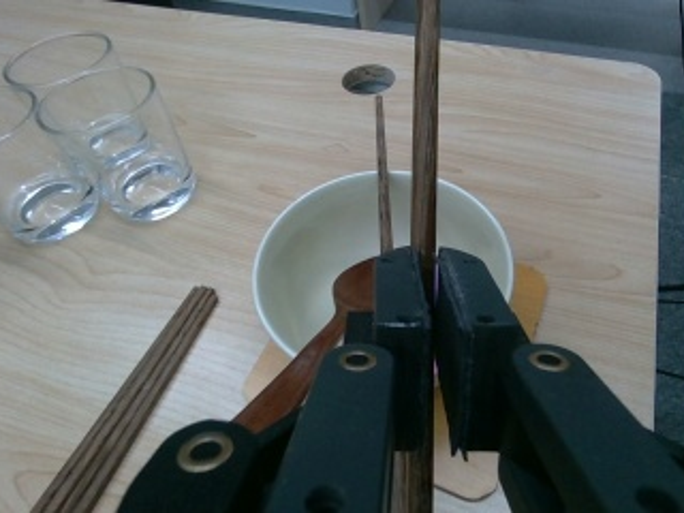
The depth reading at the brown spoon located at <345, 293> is 23.8 cm.
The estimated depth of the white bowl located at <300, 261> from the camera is 25.3 cm.
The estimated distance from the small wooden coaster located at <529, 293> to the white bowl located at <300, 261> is 13.5 cm.
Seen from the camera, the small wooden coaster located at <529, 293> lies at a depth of 26.7 cm.
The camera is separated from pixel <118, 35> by 54.7 cm.
